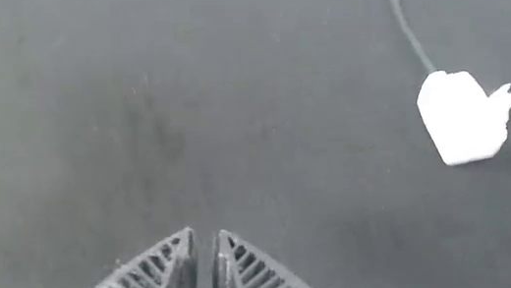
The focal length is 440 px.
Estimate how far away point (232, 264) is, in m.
0.12
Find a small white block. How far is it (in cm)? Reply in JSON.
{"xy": [461, 117], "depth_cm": 24.3}
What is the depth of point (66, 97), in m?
0.30
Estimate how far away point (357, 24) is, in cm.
30.3
